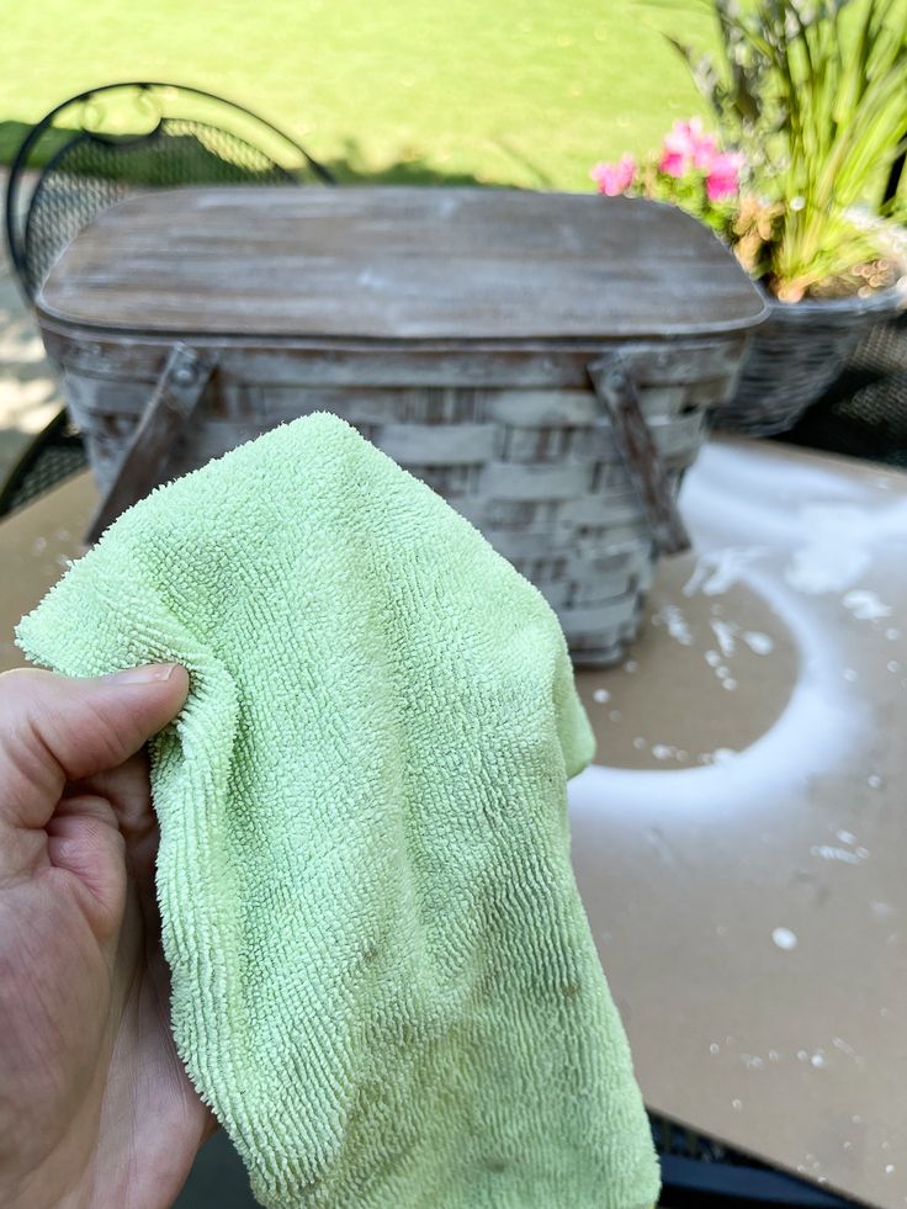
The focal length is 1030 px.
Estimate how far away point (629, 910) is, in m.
0.58
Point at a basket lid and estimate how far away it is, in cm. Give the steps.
Position in the image: (397, 265)
Endpoints: (57, 265), (752, 285)
Size in pixels = sqrt((752 - 57)**2 + (285 - 265)**2) = 695 px
True size ~ 39.6 cm
Depth = focal length * true size / size in pixels = 1030 * 39.6 / 695 = 58.7 cm
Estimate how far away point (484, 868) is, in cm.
37.4
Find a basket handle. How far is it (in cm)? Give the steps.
Position in the image: (640, 451)
Endpoints: (603, 358), (677, 552)
Size in pixels = sqrt((677 - 603)**2 + (552 - 358)**2) = 208 px
True size ~ 11.8 cm
Depth = focal length * true size / size in pixels = 1030 * 11.8 / 208 = 58.4 cm
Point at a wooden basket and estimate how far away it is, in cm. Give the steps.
Position in the image: (422, 360)
Endpoints: (42, 296), (717, 404)
Size in pixels = sqrt((717 - 42)**2 + (404 - 296)**2) = 684 px
True size ~ 38.0 cm
Depth = focal length * true size / size in pixels = 1030 * 38.0 / 684 = 57.2 cm
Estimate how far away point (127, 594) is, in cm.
34.5
